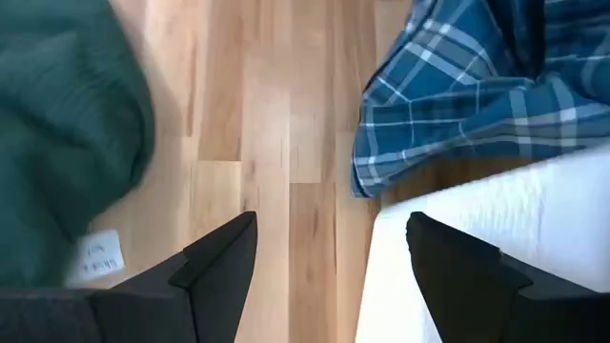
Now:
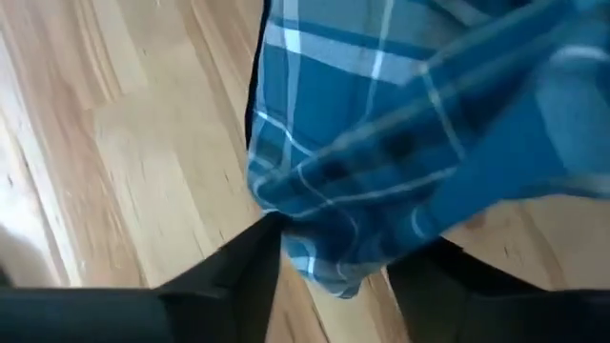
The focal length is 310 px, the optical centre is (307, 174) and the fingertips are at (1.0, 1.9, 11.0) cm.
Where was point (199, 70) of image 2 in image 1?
[323, 50]
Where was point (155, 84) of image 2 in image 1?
[294, 45]
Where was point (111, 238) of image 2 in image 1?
[229, 121]
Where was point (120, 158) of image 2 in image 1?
[255, 77]
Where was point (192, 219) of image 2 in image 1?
[284, 133]
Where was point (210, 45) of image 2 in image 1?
[335, 40]
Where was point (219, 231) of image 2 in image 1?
[297, 146]
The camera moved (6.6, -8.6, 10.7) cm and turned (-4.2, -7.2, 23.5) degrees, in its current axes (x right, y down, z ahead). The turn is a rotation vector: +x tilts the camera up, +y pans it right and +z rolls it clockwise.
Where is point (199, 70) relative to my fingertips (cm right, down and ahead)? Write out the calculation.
Same point in image 1: (323, 50)
Lens distortion: small
Corrected for the turn = (323, 50) rotated by (4.2, 7.2, -23.5) degrees = (305, 19)
Parallax in x = 305 - 199 = 106 px
Pixels from centre = 305 - 307 = -2 px
Depth = (focal length * move right - pixels from centre * move ahead) / parallax = (310 * 6.6 - (-2) * 10.7) / 106 = (2046 - (-21.4)) / 106 = 2067.4 / 106 = 19.5 cm
Right of the camera = (x - centre x) * depth / focal length = (199 - 307) * 19.5 / 310 = -6.8 cm
Down from the camera = (y - centre y) * depth / focal length = (70 - 174) * 19.5 / 310 = -6.5 cm
From the fingertips = (right, down, depth) - fingertips = (-6.8, -6.5, 19.5) - (1.0, 1.9, 11.0) = (-7.8, -8.4, 8.5) cm
Between the fingers? no
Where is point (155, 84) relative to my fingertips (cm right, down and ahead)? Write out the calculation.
Same point in image 1: (294, 45)
Lens distortion: small
Corrected for the turn = (294, 45) rotated by (4.2, 7.2, -23.5) degrees = (276, 28)
Parallax in x = 276 - 155 = 121 px
Pixels from centre = 276 - 307 = -31 px
Depth = (focal length * move right - pixels from centre * move ahead) / parallax = (310 * 6.6 - (-31) * 10.7) / 121 = (2046 - (-331.7)) / 121 = 2377.7 / 121 = 19.7 cm
Right of the camera ≈ -9.8 cm
Down from the camera ≈ -5.8 cm
From the fingertips = (right, down, depth) - fingertips = (-9.8, -5.8, 19.7) - (1.0, 1.9, 11.0) = (-10.8, -7.7, 8.7) cm
Between the fingers? no
